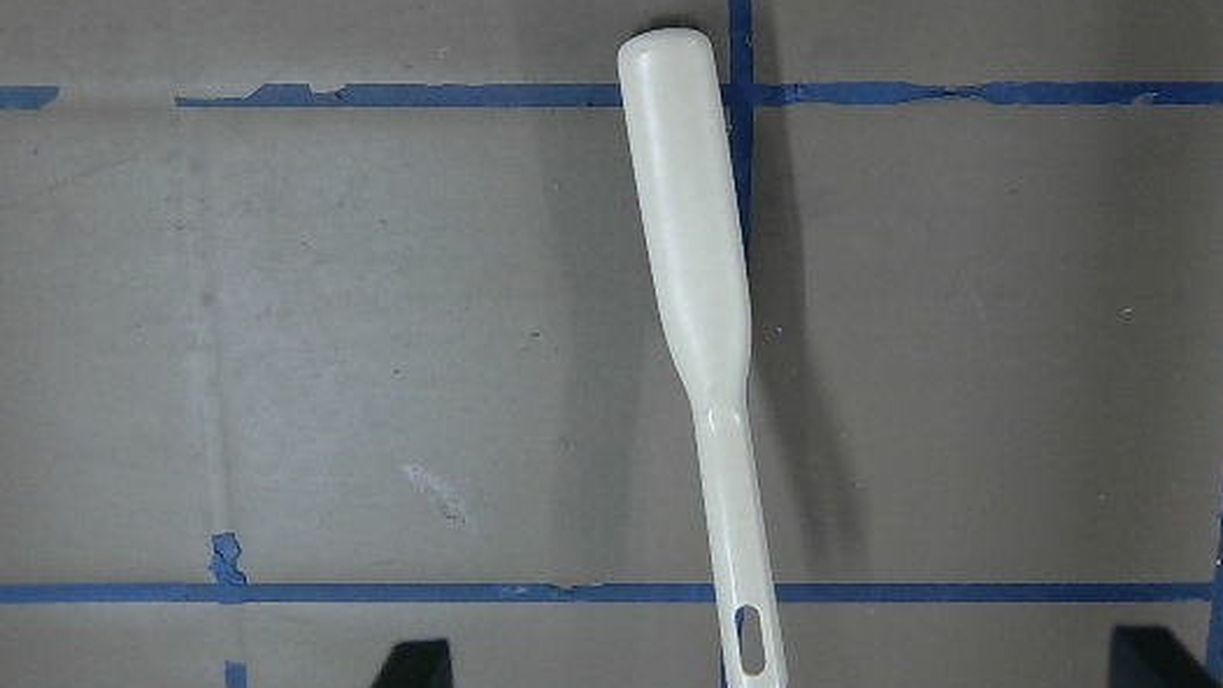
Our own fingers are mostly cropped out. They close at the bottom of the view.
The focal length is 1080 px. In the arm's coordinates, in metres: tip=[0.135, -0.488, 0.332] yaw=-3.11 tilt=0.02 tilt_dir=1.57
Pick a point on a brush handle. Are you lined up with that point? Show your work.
Brush handle: at (670, 82)
Spot straight below the gripper: (724, 317)
Gap right in the image ≈ -0.020 m
Gap up in the image ≈ 0.097 m
Image right, in the arm's axes = (cos(yaw), sin(yaw)) = (cos(-3.11), sin(-3.11)) = (-1.000, -0.032)
Image up, in the arm's axes = (-sin(yaw), cos(yaw)) = (0.032, -1.000)
Move = gap right · image right + gap up · image up = -0.020 · (-1.000, -0.032) + 0.097 · (0.032, -1.000) = (0.023, -0.096) m
New position = tip + move = (0.135, -0.488) + (0.023, -0.096) = (0.158, -0.584) m
Length of the move = √(0.023² + (-0.096)²) = 0.099 m
Lined up (within 0.02 m)? 0.099 ≥ 0.02, so no
